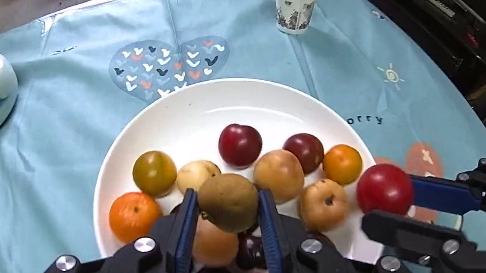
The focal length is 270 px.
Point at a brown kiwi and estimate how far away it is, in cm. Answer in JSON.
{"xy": [229, 202], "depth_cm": 10.8}
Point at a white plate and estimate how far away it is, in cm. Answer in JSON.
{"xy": [210, 108], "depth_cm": 27.5}
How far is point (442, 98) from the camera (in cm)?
31.0
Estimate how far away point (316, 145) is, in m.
0.227
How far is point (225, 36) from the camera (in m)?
0.374
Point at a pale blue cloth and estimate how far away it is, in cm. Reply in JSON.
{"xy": [62, 96], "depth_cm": 29.9}
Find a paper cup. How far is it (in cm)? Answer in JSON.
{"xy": [295, 3], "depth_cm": 34.8}
